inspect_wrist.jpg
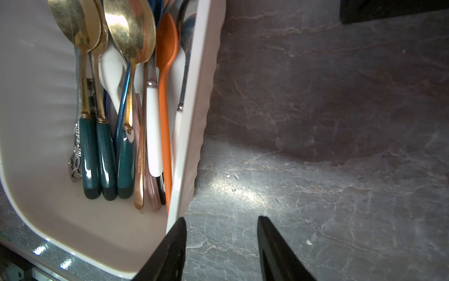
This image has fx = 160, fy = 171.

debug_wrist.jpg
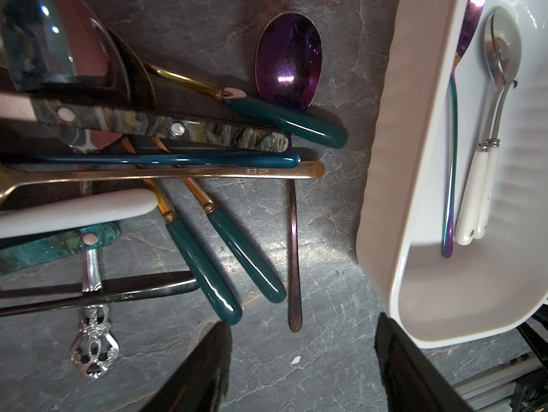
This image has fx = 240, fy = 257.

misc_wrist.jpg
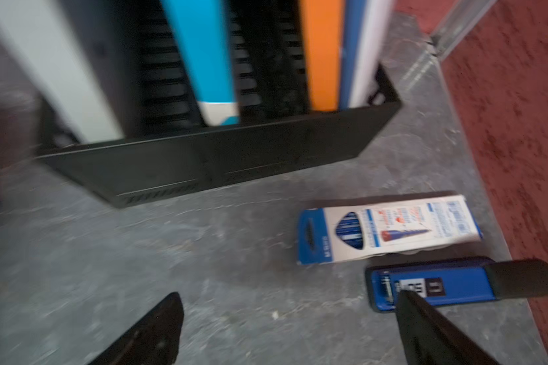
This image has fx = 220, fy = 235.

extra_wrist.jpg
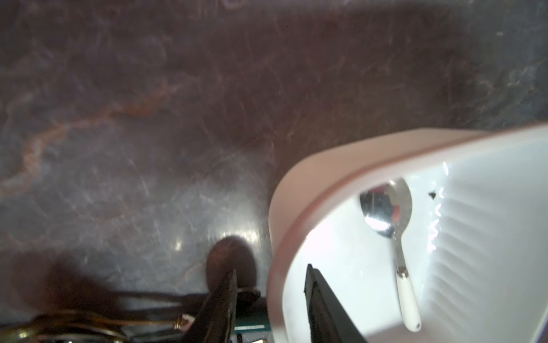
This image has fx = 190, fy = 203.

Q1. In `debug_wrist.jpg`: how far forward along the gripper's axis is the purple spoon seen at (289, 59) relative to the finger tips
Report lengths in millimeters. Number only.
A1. 81

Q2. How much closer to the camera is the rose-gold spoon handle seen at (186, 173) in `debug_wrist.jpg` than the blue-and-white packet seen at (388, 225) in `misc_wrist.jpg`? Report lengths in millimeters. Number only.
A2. 82

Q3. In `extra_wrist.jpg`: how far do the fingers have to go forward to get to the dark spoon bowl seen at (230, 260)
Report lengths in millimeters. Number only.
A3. 36

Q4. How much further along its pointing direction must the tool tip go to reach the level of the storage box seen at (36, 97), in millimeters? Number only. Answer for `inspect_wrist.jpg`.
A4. 86

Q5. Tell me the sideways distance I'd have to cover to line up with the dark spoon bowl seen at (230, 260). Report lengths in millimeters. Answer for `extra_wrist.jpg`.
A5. left 31

